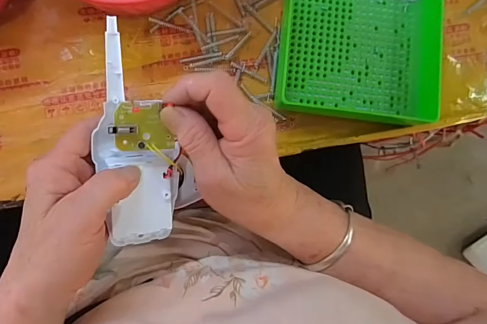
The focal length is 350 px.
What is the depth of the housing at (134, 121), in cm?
25.5
